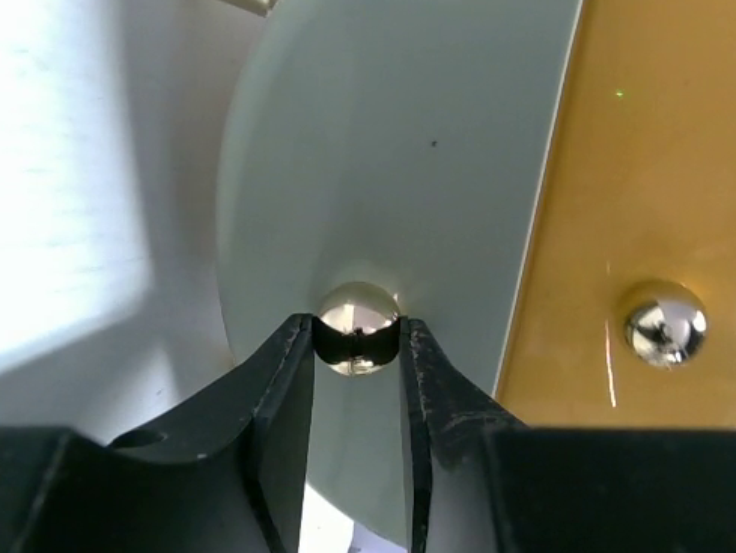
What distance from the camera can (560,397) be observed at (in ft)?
0.58

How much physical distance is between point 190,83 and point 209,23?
2.2cm

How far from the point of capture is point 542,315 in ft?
0.53

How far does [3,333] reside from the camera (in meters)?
0.11

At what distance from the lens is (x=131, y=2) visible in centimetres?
13.3

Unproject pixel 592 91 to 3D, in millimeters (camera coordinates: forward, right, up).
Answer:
(131, 51, 42)

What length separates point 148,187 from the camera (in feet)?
0.50

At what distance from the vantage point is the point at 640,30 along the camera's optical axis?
12.4 centimetres

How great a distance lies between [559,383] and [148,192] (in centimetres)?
12.6

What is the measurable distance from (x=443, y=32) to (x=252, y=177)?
0.191 ft

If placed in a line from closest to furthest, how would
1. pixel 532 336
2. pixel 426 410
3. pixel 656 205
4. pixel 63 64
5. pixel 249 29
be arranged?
pixel 426 410, pixel 63 64, pixel 656 205, pixel 532 336, pixel 249 29

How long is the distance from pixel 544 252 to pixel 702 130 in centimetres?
4.6

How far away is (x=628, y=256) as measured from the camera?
0.15m

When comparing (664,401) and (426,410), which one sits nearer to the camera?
(426,410)

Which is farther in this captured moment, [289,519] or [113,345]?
[113,345]

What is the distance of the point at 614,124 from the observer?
0.14 metres

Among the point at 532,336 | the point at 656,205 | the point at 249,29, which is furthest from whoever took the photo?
the point at 249,29

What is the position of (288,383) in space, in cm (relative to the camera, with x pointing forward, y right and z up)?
(10.2, -1.4, -1.8)

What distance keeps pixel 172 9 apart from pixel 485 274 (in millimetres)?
105

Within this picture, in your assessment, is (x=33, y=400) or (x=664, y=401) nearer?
(x=33, y=400)

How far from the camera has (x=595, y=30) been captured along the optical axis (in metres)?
0.12

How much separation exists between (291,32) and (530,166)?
0.06 meters

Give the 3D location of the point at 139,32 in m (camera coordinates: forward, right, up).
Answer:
(0.137, -0.054, 0.057)
